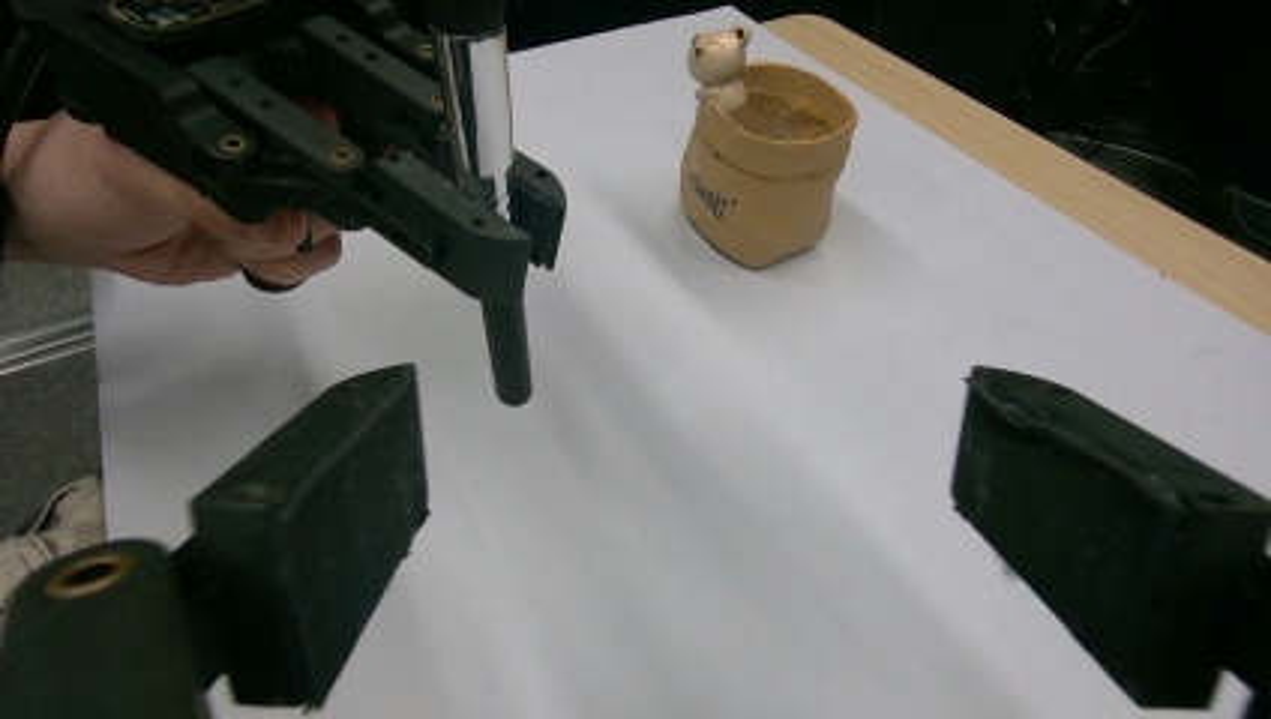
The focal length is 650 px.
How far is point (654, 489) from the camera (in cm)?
25.8
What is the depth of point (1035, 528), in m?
0.078
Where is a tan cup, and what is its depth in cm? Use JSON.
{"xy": [765, 154], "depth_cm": 29.1}
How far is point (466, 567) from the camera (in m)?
0.235
